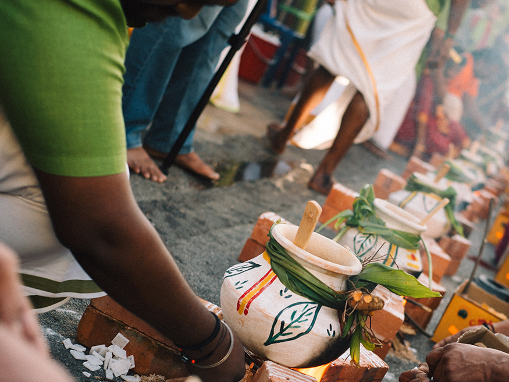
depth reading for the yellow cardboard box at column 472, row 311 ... 174.6cm
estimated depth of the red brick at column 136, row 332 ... 109.3cm
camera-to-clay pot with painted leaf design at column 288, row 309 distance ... 103.9cm
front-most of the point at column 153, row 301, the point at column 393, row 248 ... the point at column 153, row 301
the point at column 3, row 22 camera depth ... 75.7cm
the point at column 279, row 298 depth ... 104.8cm
